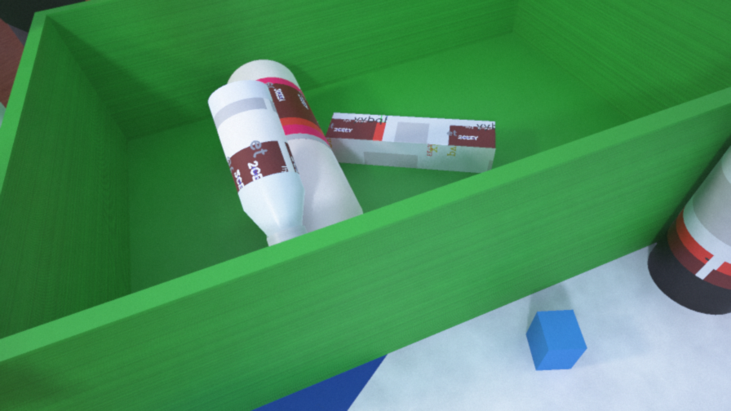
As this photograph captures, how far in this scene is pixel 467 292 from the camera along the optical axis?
12.82 inches

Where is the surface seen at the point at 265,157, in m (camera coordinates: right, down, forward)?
(-0.072, -0.035, 0.312)

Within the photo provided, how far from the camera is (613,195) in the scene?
301 millimetres

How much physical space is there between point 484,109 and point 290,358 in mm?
395

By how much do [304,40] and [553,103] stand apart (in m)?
0.327

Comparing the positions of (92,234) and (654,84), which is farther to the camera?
(654,84)

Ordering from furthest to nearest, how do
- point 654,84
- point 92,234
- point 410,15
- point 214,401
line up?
point 410,15 > point 654,84 > point 92,234 > point 214,401

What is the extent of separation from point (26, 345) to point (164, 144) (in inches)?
15.46

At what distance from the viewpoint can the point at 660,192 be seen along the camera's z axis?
1.075ft

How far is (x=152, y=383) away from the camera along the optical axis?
9.95 inches

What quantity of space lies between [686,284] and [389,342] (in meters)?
0.245

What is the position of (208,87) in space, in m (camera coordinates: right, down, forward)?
(-0.200, -0.150, 0.547)

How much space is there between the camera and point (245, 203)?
31.3 cm

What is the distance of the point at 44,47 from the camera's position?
1.315ft

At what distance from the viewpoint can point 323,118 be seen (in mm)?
560

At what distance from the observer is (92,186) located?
402mm

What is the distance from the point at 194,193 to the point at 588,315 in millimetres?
416

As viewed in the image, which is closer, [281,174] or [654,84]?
[281,174]

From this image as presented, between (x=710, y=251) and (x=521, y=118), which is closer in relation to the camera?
(x=710, y=251)

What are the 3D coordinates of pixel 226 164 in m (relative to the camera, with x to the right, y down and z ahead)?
(-0.167, -0.049, 0.516)

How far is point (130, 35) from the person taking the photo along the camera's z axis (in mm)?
473

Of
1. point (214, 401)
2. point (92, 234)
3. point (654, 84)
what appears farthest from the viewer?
point (654, 84)
